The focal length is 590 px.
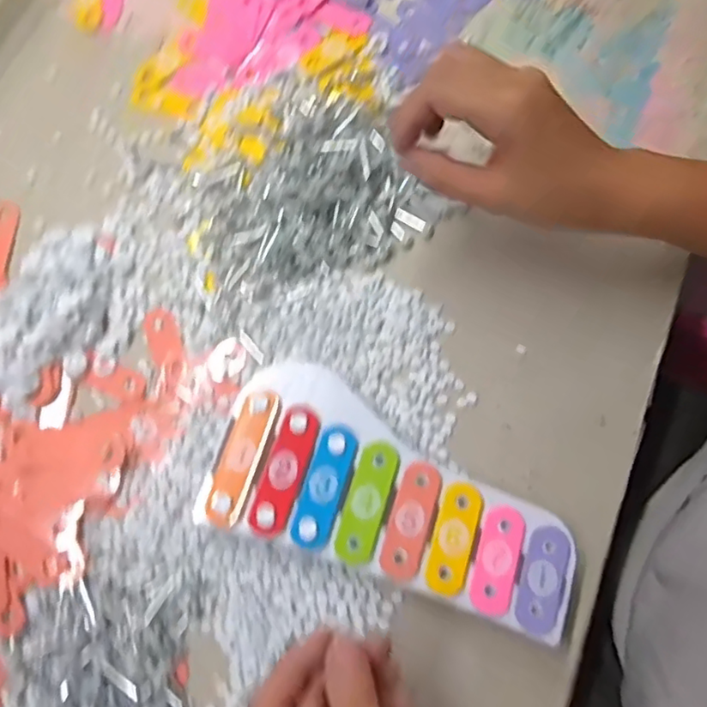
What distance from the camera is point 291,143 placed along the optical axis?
43.3 cm

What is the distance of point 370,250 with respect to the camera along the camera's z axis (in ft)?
1.43

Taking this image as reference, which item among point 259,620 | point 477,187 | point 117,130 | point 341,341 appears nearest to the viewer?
point 477,187

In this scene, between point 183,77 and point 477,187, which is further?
point 183,77

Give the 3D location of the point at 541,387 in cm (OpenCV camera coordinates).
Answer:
(13.4, 2.4, 42.2)

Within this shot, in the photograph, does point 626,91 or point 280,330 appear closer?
point 280,330

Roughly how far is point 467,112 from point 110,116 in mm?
316

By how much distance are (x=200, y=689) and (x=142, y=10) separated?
0.53m

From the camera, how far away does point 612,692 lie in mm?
415

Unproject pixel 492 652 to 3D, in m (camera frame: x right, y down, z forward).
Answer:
(0.086, 0.183, 0.364)

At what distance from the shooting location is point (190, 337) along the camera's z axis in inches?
16.86

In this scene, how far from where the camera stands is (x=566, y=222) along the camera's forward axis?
350 mm

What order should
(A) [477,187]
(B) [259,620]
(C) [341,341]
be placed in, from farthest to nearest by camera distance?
(C) [341,341] → (B) [259,620] → (A) [477,187]

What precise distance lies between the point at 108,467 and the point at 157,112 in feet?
0.93

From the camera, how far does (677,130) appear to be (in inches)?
18.67

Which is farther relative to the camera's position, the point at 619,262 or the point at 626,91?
the point at 626,91

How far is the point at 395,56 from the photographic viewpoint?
1.584 ft

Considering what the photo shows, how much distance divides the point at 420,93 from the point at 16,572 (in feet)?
1.25

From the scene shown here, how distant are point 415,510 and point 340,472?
0.05 m

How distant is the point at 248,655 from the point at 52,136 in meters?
0.42

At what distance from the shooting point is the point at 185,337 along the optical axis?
42.8cm

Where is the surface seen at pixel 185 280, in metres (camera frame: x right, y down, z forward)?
(-0.125, -0.055, 0.442)

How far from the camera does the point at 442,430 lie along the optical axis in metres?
0.40
